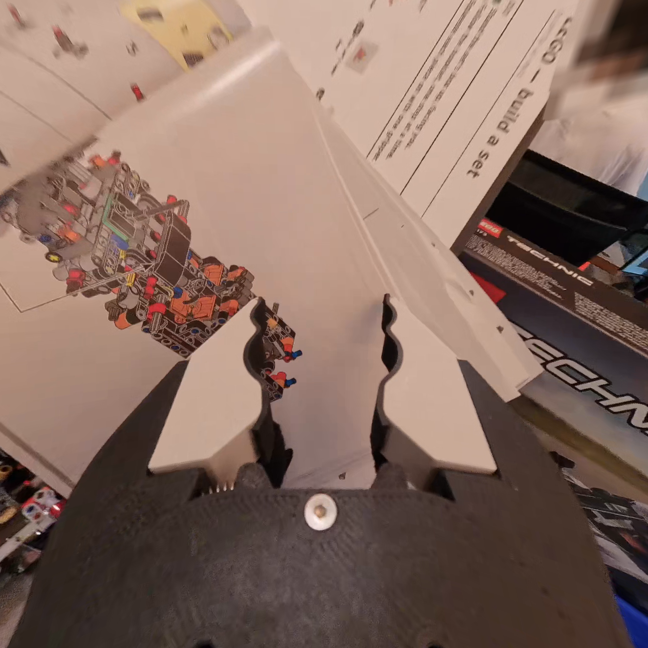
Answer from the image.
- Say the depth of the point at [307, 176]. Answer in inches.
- Depth: 6.1 in.
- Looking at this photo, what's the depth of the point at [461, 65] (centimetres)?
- 15.7 cm or so.
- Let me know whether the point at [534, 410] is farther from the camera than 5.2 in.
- yes
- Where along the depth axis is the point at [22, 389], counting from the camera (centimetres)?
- Depth: 12.8 cm.
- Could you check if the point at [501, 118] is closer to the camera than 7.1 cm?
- no
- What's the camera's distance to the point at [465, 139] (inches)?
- About 6.2 in.
